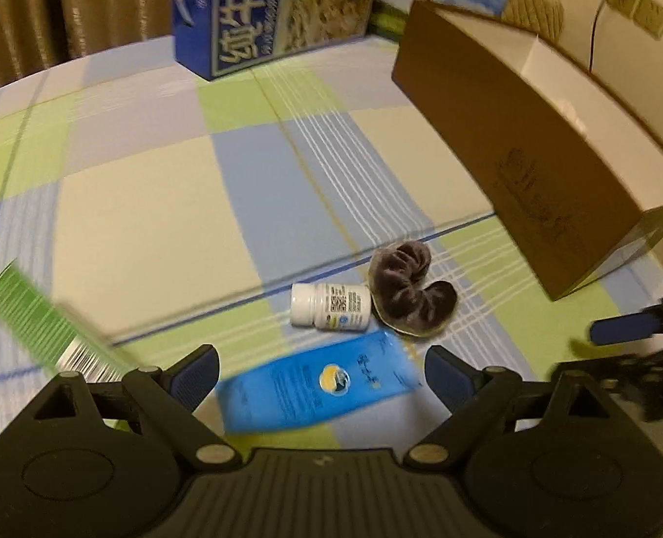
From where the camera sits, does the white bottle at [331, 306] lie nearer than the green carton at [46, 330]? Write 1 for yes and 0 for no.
0
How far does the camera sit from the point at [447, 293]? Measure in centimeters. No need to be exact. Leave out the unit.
22
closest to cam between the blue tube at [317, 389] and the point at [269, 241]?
blue tube at [317, 389]
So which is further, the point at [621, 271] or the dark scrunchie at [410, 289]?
point at [621, 271]
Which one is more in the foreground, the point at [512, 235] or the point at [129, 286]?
point at [129, 286]
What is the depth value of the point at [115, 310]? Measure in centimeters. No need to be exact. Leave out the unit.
21
